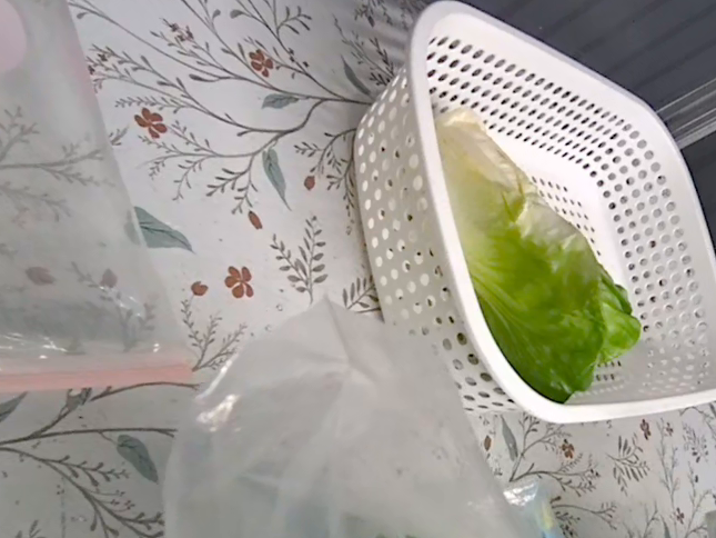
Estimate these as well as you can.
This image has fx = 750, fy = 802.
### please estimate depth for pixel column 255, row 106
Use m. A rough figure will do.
Maybe 0.44 meters.

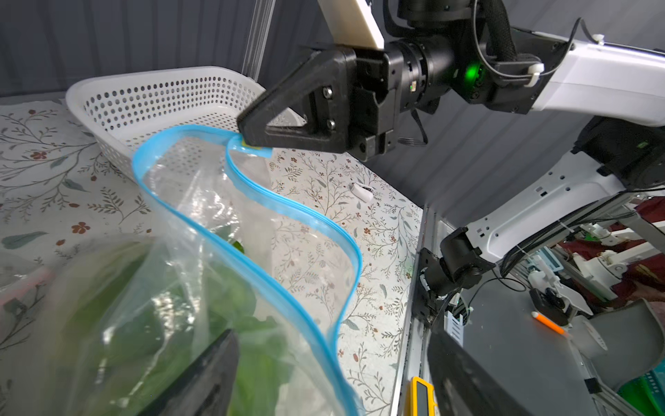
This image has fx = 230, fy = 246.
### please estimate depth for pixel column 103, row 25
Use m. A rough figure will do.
Maybe 0.42 meters.

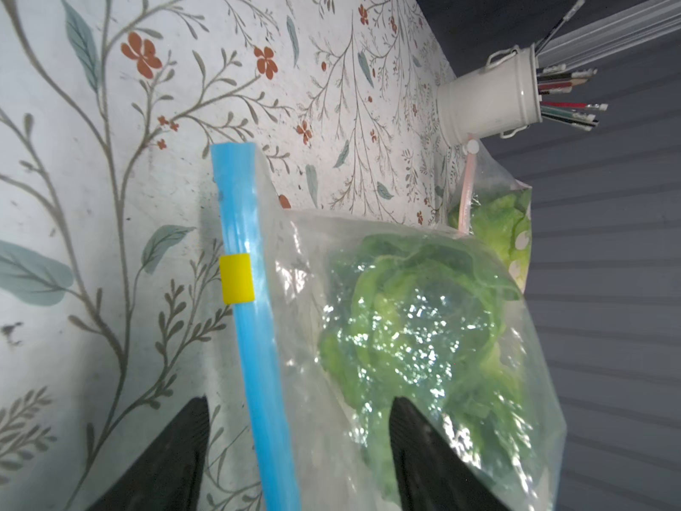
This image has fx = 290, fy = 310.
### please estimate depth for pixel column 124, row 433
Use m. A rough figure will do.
Maybe 0.10 meters.

